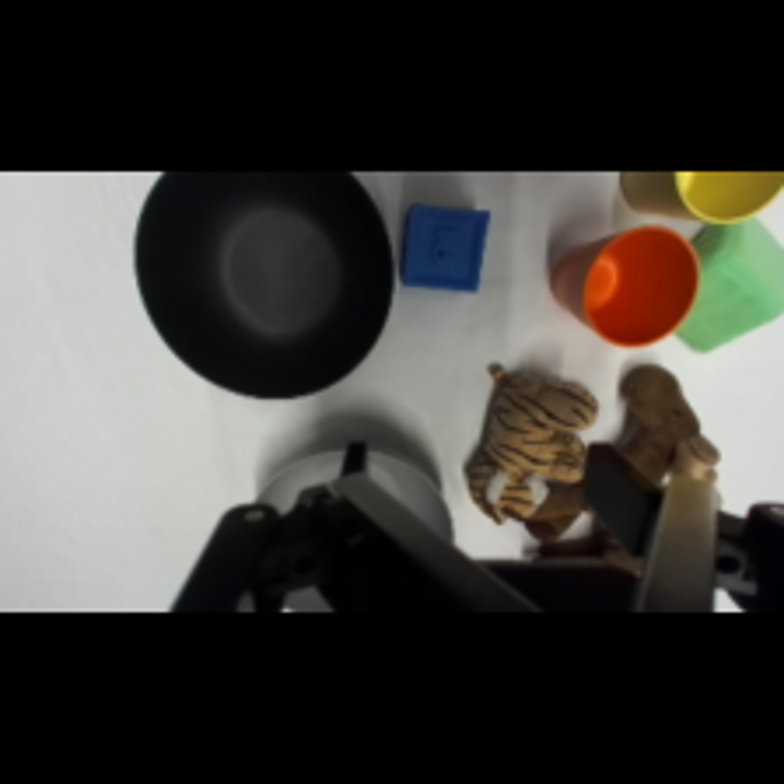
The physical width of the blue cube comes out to 5.5cm.
